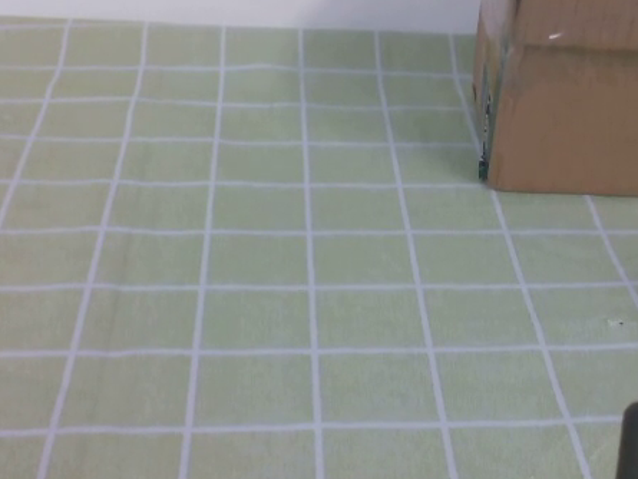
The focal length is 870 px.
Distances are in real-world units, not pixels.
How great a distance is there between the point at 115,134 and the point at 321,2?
17.4cm

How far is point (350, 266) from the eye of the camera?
0.40 m

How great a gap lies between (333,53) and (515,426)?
305 mm

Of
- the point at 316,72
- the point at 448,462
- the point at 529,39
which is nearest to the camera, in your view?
the point at 448,462

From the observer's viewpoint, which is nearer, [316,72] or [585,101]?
[585,101]

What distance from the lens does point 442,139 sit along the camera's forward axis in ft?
1.60

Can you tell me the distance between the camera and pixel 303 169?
1.518 feet

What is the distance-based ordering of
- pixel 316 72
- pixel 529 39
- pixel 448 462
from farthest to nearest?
pixel 316 72 → pixel 529 39 → pixel 448 462

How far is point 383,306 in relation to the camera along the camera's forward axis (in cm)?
38.4

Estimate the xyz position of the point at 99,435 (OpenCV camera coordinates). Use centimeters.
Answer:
(-8.2, 7.3, 32.7)

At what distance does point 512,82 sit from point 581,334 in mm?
125

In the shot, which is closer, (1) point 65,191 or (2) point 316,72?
(1) point 65,191

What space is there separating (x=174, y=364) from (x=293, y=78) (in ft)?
0.78

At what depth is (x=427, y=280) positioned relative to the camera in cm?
39.7

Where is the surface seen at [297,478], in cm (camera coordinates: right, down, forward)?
(-0.8, 8.7, 31.4)

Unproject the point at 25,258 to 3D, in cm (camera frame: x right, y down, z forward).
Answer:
(-13.3, 0.9, 40.3)

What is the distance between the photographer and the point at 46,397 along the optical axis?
0.34 metres

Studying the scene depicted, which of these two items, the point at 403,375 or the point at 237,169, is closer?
the point at 403,375

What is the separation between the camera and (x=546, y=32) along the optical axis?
39.5 centimetres

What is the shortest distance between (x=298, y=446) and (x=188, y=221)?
14.5 centimetres

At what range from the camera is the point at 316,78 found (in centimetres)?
53.7

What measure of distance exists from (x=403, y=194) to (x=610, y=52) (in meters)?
0.12

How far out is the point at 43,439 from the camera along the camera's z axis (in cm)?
32.5
